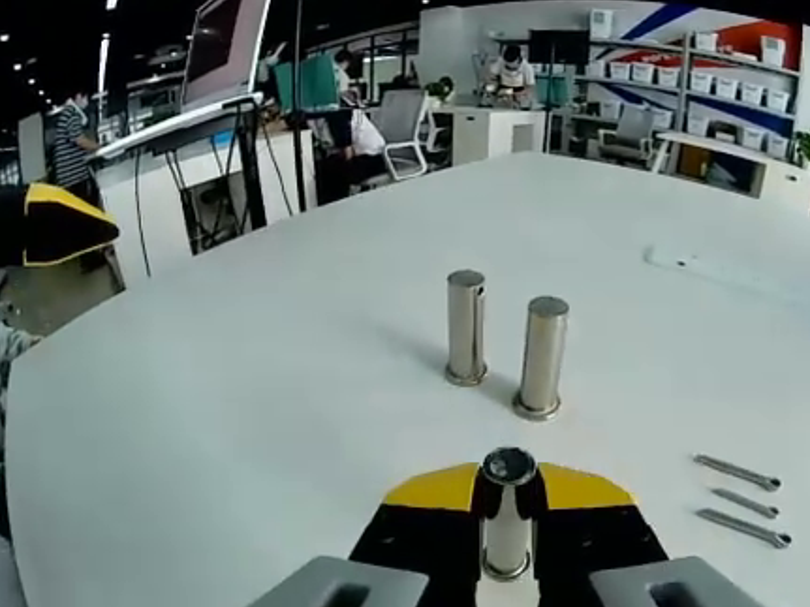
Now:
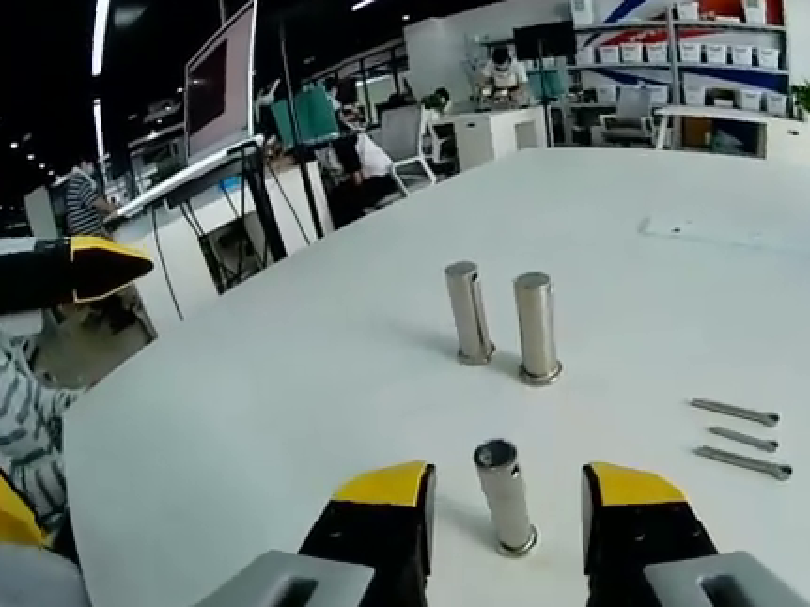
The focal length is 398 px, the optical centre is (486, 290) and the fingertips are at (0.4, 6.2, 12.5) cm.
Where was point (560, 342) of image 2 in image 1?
[560, 373]
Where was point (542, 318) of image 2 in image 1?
[552, 349]
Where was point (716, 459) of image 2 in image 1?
[717, 523]
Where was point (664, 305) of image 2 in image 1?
[669, 345]
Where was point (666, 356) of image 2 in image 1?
[670, 402]
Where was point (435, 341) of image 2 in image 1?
[423, 351]
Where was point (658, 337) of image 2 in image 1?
[662, 380]
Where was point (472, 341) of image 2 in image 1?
[465, 359]
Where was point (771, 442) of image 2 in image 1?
[772, 508]
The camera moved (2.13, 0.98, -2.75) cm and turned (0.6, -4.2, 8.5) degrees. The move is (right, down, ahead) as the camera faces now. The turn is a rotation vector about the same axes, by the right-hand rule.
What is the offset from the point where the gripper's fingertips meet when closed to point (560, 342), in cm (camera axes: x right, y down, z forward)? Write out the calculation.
In image 1: (560, 373)
Lens distortion: small
Without the rotation = (560, 373) rotated by (-0.6, 4.2, -8.5) degrees = (603, 365)
Parallax in x = 603 - 560 = 43 px
Pixels from centre = 603 - 486 = 117 px
Depth = (focal length * move right - pixels from centre * move ahead) / parallax = (398 * 2.13 - 117 * (-2.75)) / 43 = (847.74 - (-321.75)) / 43 = 1169.49 / 43 = 27.2 cm
Right of the camera: about 5.2 cm
Down from the camera: about 3.6 cm
Offset = (right, down, depth) - fingertips = (5.2, 3.6, 27.2) - (0.4, 6.2, 12.5) = (4.8, -2.6, 14.7) cm
Between the fingers? no
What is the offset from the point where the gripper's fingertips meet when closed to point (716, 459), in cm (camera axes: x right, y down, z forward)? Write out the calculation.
In image 1: (717, 523)
Lens distortion: too large to triangulate
Estimated depth: about 15.7 cm
Right of the camera: about 11.1 cm
Down from the camera: about 8.2 cm
Offset = (right, down, depth) - fingertips = (11.1, 8.2, 15.7) - (0.4, 6.2, 12.5) = (10.7, 2.0, 3.2) cm
Between the fingers? no
